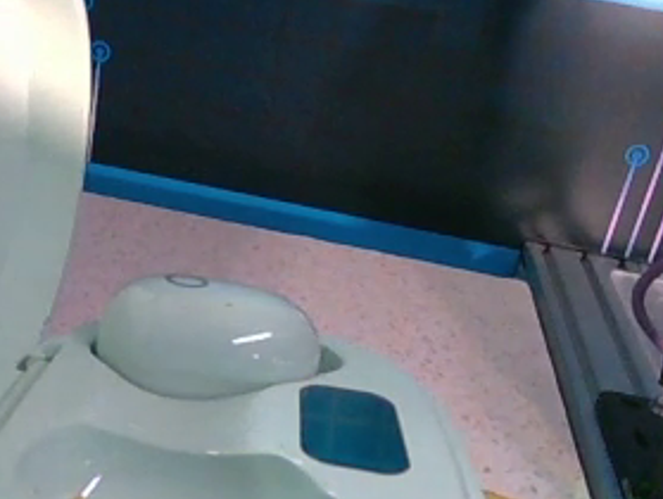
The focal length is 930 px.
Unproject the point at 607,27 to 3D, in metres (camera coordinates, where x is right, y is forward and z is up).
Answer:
(0.200, 0.702, 0.164)

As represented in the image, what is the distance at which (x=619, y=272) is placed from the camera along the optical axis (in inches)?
29.55

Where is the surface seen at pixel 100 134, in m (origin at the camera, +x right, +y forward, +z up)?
(-0.194, 0.757, 0.097)

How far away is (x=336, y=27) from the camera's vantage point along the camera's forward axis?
0.709m

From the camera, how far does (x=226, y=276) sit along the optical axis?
24.56 inches

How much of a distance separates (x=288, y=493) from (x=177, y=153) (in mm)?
714

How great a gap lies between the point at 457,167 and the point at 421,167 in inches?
1.09

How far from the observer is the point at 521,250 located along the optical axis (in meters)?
0.778

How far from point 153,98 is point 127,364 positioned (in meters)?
0.691

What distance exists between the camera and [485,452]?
0.512 m

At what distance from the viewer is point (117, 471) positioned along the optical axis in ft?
0.211

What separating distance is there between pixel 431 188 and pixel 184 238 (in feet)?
0.705

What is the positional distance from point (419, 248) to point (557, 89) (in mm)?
162

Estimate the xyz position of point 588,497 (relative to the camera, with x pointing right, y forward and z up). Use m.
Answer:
(0.129, 0.499, -0.126)

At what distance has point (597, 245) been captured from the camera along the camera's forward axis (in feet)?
2.549

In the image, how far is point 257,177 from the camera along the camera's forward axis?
766 mm

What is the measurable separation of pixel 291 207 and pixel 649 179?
28.0cm

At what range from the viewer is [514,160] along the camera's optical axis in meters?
0.749
